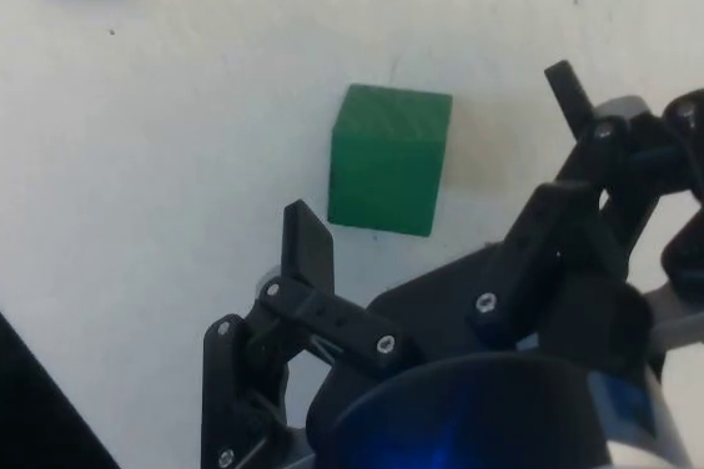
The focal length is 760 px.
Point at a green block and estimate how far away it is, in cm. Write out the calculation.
Pixel: (388, 161)
Edge pixels: (376, 229), (396, 89)
Apparent size = √((396 − 376)² + (229 − 89)²) = 141 px
Real size ≈ 6.6 cm
Distance = focal length × real size / apparent size = 760 × 6.6 / 141 = 35.6 cm
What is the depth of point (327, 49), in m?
0.354
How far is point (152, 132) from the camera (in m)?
0.399
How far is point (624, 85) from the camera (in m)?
0.337
